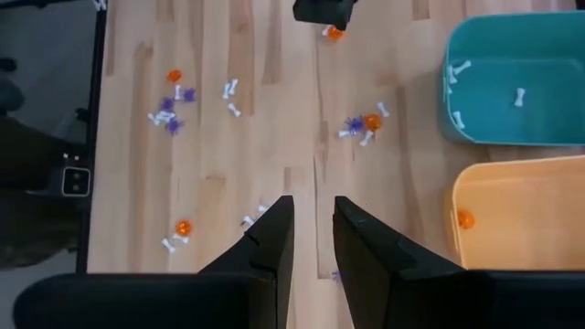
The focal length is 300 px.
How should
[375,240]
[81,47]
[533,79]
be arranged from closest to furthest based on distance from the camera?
[375,240] → [533,79] → [81,47]

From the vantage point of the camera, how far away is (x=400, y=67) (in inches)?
16.64

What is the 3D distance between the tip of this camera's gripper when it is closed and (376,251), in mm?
43

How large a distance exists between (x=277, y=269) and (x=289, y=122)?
0.388 meters

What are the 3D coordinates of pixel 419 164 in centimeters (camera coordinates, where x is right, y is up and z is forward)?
(17.5, -0.2, 40.0)

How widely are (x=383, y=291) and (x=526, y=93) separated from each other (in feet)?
1.475

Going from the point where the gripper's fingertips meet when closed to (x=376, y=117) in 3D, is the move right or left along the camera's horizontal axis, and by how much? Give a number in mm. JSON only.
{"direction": "right", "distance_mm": 111}

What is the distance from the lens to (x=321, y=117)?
1.419ft

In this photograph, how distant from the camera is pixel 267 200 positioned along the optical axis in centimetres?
42.8

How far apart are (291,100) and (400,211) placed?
0.222 m

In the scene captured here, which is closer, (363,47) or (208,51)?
(363,47)

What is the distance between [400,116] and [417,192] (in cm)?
10.7

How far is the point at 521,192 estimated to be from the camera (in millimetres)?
368

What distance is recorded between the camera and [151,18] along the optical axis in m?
0.510

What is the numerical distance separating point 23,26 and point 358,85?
7.204 feet

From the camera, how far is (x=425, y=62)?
41.8cm

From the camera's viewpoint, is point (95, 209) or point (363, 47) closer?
point (363, 47)

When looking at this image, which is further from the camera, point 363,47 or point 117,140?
point 117,140

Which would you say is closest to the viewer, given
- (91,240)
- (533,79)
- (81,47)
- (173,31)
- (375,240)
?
(375,240)

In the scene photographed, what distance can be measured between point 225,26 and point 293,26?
0.114 meters

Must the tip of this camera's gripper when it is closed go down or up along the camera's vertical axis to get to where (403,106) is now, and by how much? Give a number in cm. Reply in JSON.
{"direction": "up", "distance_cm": 9.7}

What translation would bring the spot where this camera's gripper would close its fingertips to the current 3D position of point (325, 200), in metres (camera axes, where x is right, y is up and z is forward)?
(0.040, -0.035, 0.305)

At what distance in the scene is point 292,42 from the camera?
1.501 ft

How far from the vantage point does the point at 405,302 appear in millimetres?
56

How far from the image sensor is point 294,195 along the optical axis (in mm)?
423

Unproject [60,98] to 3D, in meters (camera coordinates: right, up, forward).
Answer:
(-1.235, 0.345, 1.579)

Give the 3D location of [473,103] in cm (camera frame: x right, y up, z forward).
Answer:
(24.8, 7.9, 39.5)
